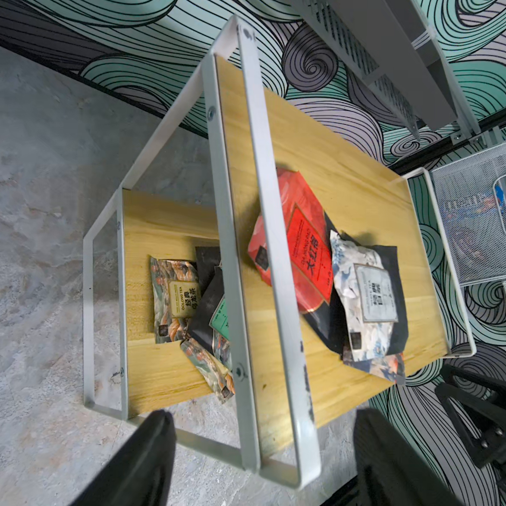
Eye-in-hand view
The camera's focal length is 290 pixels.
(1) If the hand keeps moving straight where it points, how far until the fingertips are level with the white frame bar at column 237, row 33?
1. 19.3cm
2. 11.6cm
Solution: 2. 11.6cm
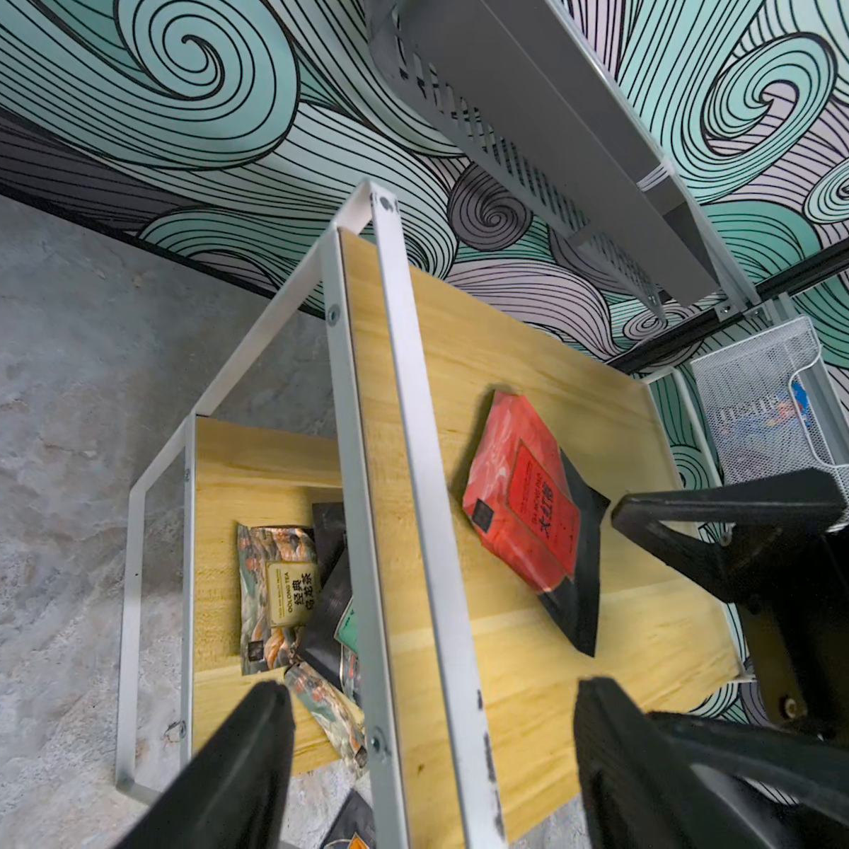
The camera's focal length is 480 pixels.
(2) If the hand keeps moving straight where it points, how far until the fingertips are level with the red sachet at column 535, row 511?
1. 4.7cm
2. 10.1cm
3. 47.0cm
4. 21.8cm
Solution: 2. 10.1cm
